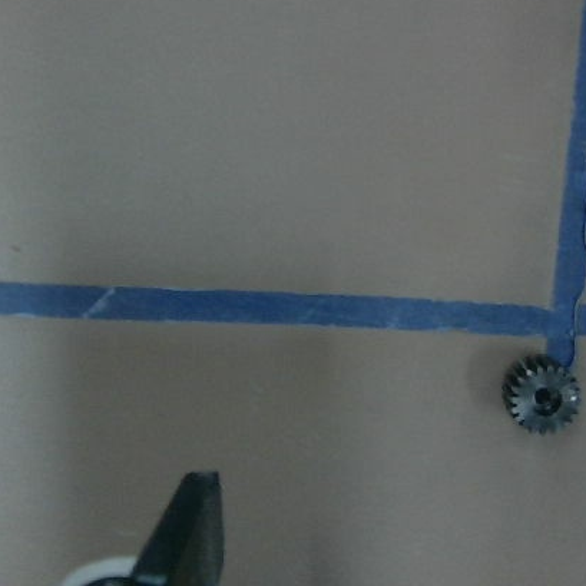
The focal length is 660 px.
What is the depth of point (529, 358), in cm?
17.5
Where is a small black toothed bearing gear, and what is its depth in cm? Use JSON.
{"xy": [540, 388], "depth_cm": 17.3}
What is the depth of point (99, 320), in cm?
17.1
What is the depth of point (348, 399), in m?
0.174
